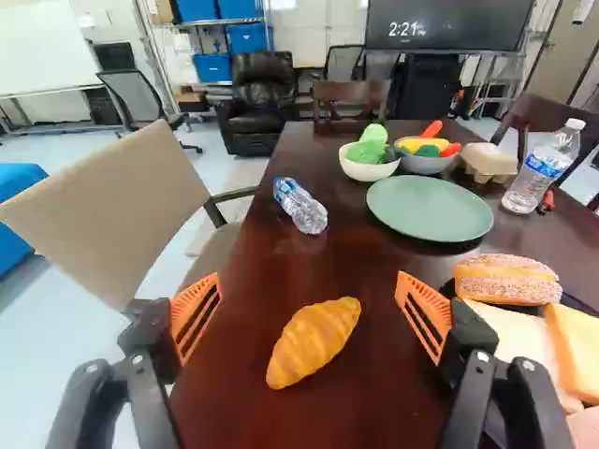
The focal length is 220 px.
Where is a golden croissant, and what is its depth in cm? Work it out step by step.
Location: (313, 343)
Edges: (266, 383), (352, 297)
Apparent span = √((352 - 266)² + (383 - 297)²) = 122 px
Physical span ≈ 14.0 cm
Distance from the camera = focal length · physical span / apparent span = 220 · 14.0 / 122 = 25.2 cm
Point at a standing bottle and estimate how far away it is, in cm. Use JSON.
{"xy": [546, 166], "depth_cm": 41.5}
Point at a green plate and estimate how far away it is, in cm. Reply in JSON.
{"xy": [431, 207], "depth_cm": 49.8}
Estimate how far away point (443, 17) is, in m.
2.322
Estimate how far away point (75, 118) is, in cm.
362.7
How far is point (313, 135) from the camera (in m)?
0.912
